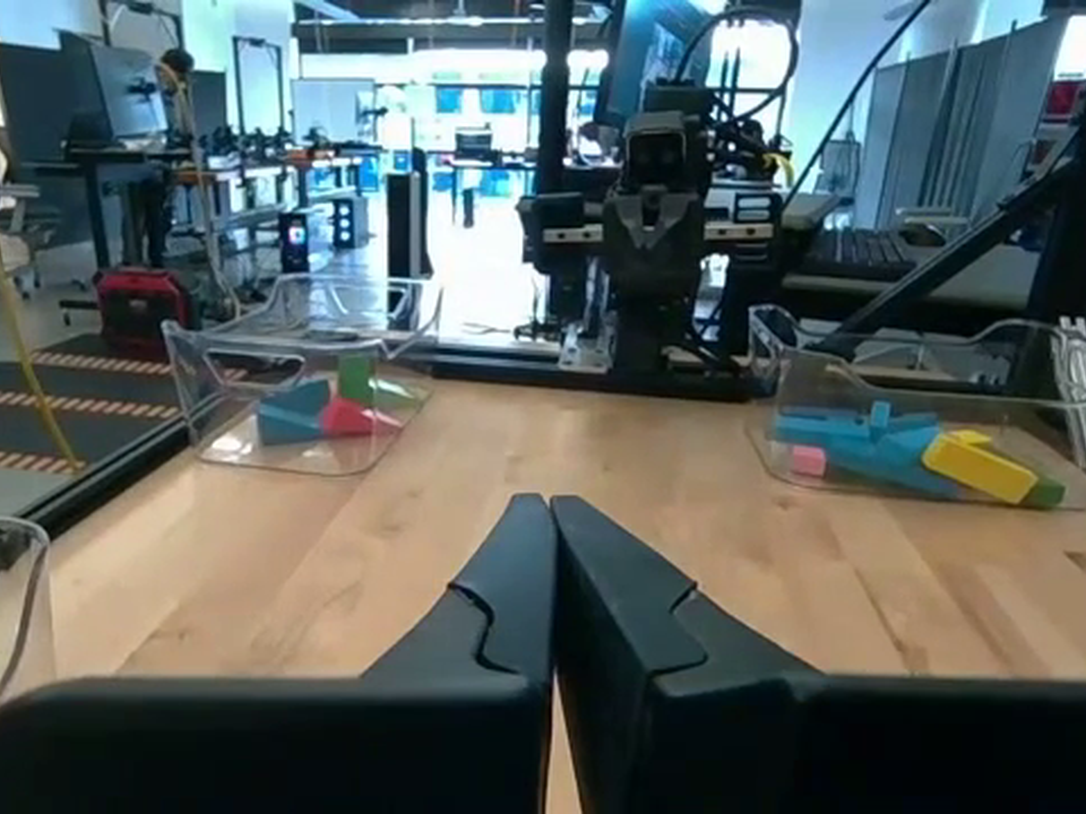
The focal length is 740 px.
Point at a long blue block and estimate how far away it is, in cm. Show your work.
Position in the image: (283, 428)
Opposite edges: (259, 423), (320, 423)
Size in the image = 320 - 259 = 61 px
True size: about 5.0 cm
Distance from the camera = focal length * true size / size in the image = 740 * 5.0 / 61 = 60.7 cm
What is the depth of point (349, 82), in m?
4.473
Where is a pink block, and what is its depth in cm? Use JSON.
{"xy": [808, 455], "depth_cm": 56.8}
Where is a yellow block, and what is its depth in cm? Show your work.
Position in the image: (958, 460)
Opposite edges: (934, 442), (1033, 486)
Size in the image = sqrt((1033 - 934)^2 + (486 - 442)^2) = 108 px
True size: about 7.6 cm
Distance from the camera = focal length * true size / size in the image = 740 * 7.6 / 108 = 52.1 cm
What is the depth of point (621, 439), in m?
0.637
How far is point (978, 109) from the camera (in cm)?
323.5
